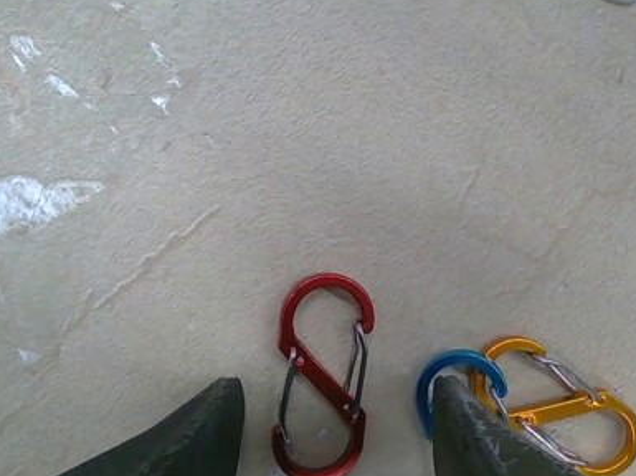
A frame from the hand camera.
If the orange clip seen at (585, 404) slid steadily leftward across the picture while the red clip seen at (303, 362) stayed put, would their side-to-side gap shrink at first?
=> yes
Suppose the image were accidentally flipped horizontally. Would the orange clip seen at (585, 404) then show up to the right or left of the red clip seen at (303, 362)?
=> left
